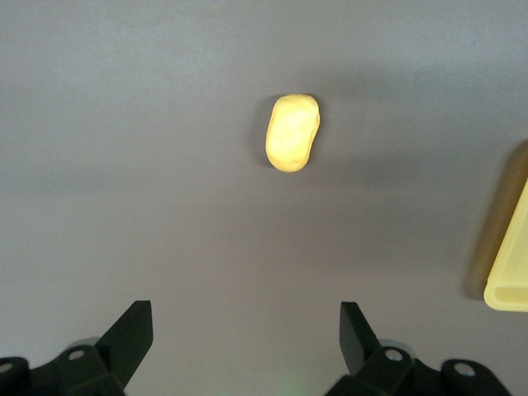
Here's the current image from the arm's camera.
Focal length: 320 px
Does the potato lie on the left-hand or right-hand side of the gripper? Answer in JSON.
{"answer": "right"}
100 millimeters forward along the gripper axis — would that still leave it short of the potato? Answer in JSON.
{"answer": true}
Using the camera on the wrist, should the hand be nudged up or down to point right at the potato? Answer in JSON.
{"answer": "up"}
